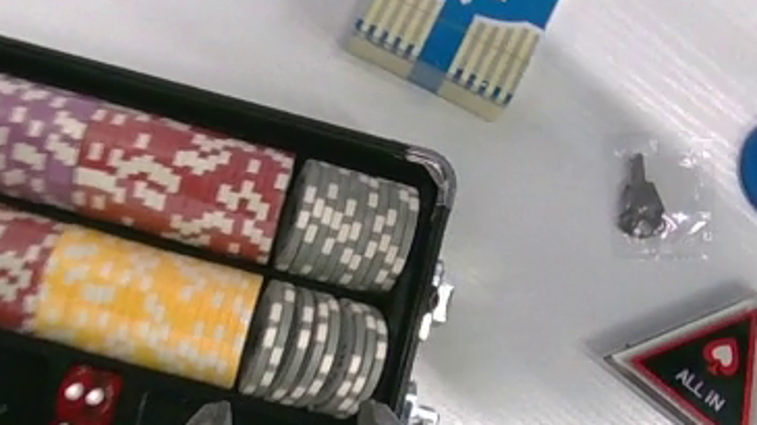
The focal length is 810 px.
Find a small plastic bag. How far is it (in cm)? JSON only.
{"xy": [662, 212], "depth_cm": 31.9}
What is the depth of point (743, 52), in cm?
33.0
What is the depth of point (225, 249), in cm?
27.3
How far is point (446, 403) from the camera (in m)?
0.305
